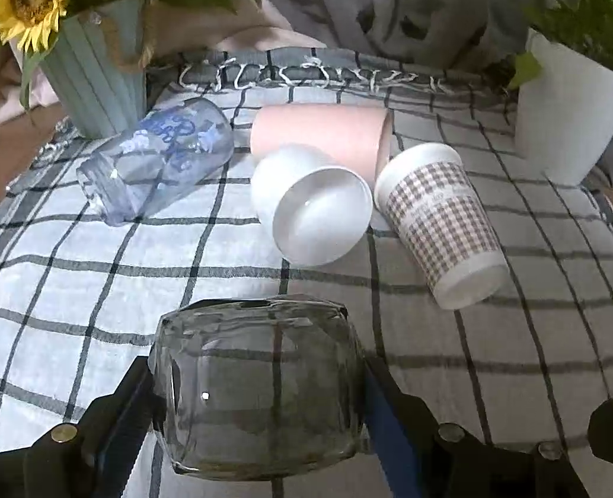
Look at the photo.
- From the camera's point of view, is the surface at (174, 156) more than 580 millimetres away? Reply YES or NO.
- NO
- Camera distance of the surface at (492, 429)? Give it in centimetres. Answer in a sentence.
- The surface at (492, 429) lies at roughly 16.7 centimetres from the camera.
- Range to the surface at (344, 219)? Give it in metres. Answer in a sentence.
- From where the picture was taken, the surface at (344, 219) is about 0.228 metres away.
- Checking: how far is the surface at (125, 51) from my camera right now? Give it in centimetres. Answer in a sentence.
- The depth of the surface at (125, 51) is 30.7 centimetres.
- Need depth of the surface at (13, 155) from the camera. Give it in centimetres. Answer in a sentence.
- Looking through the camera, the surface at (13, 155) is about 36.7 centimetres away.
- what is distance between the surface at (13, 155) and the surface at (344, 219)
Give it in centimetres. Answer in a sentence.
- The 3D distance between the surface at (13, 155) and the surface at (344, 219) comes to 45.4 centimetres.
